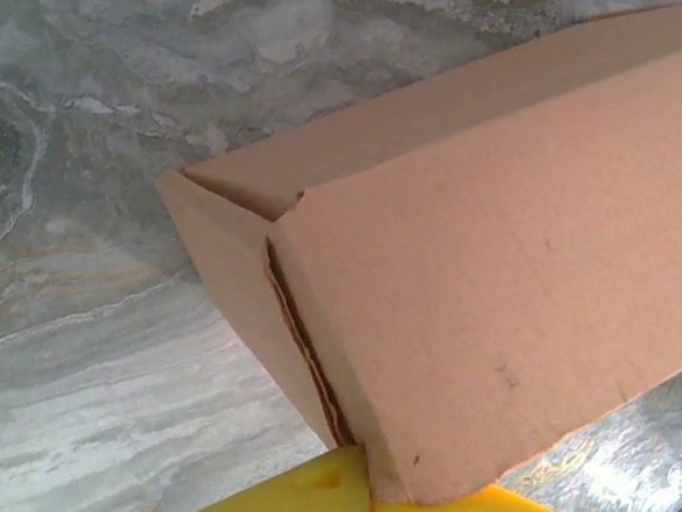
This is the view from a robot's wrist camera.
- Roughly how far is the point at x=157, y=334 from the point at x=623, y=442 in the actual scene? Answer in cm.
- approx. 22.0 centimetres
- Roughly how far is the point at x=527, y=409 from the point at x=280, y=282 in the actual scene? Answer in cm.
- approx. 3.5 centimetres
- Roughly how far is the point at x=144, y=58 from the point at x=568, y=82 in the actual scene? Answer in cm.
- approx. 10.8 centimetres
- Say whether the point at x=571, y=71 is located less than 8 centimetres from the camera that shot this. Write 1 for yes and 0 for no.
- 0
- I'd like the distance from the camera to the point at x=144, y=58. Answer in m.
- approx. 0.161 metres
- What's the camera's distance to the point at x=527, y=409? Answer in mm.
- approx. 78 millimetres
